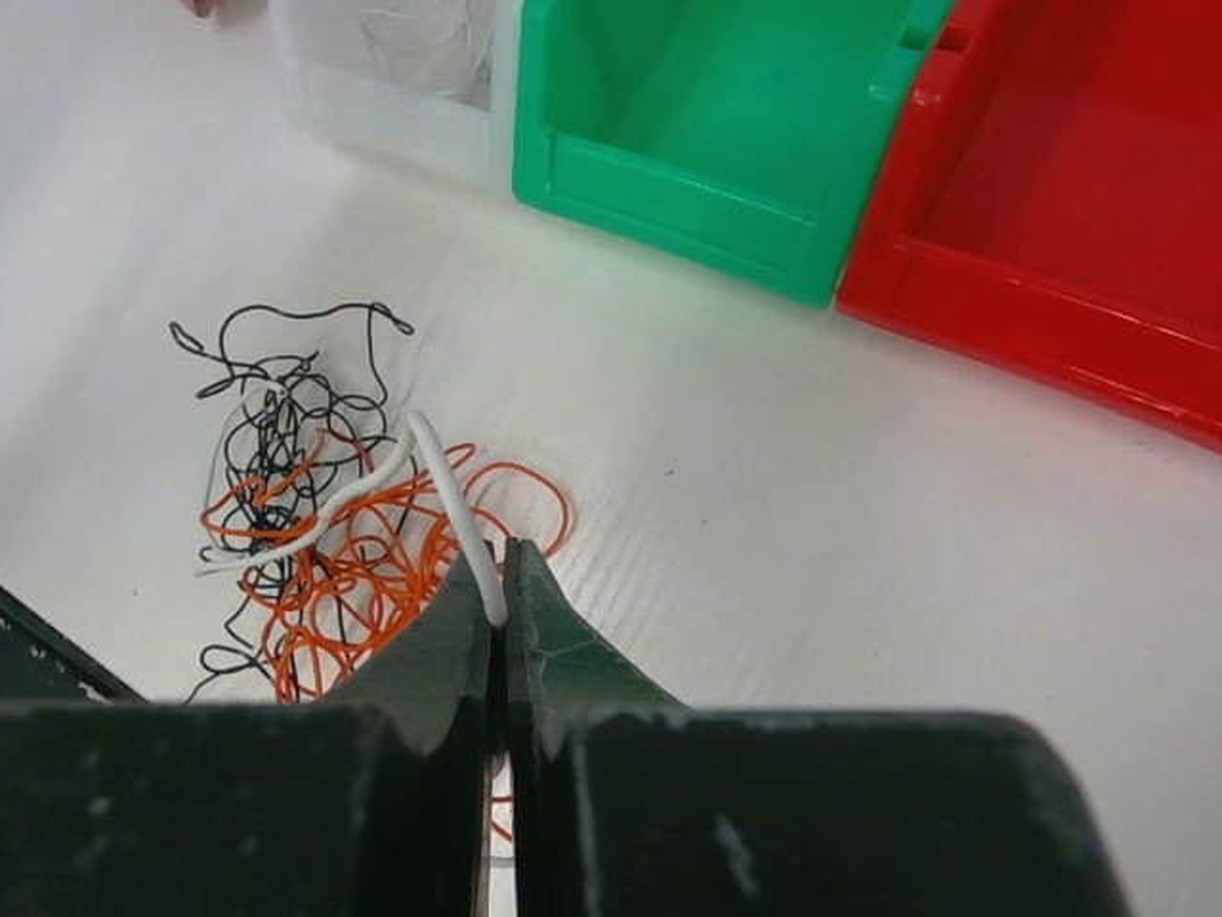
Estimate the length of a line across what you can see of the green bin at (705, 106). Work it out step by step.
Real span ≈ 12.1 cm
Edges: (516, 152), (883, 152)
Span in the image = 883 − 516 = 367 px
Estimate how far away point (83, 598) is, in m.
0.362
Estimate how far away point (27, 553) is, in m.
0.379
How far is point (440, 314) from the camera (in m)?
0.337
